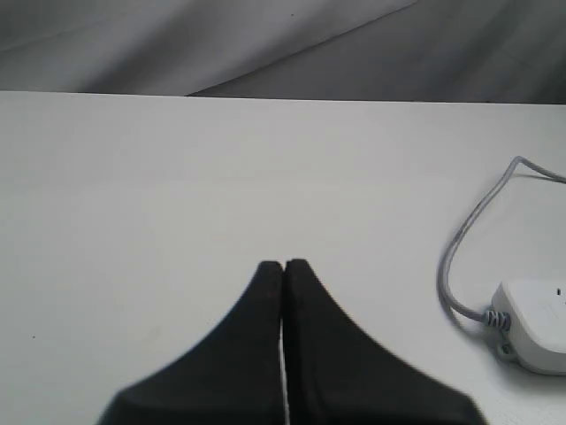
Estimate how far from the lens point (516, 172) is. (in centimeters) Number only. 53.9
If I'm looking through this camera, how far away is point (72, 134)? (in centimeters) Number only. 54.7
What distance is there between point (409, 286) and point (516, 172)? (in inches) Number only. 10.6
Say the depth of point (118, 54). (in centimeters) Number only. 84.8
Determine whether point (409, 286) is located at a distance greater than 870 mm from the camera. no
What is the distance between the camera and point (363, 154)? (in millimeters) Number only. 554
